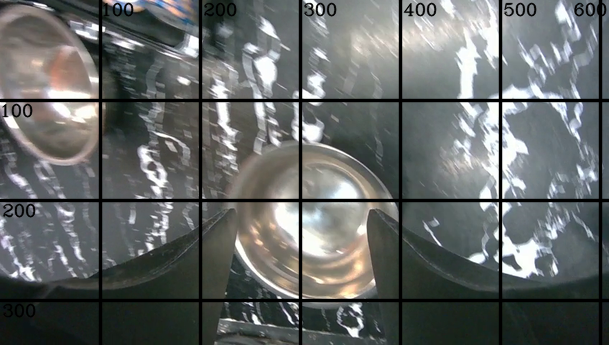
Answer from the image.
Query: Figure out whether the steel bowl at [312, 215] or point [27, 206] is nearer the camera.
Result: the steel bowl at [312, 215]
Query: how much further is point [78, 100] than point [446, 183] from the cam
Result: 86 millimetres
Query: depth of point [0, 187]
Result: 402 millimetres
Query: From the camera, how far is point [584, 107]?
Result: 191 millimetres
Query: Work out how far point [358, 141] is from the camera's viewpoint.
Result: 241 millimetres
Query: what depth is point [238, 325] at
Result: 347 millimetres
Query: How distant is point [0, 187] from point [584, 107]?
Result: 613 millimetres
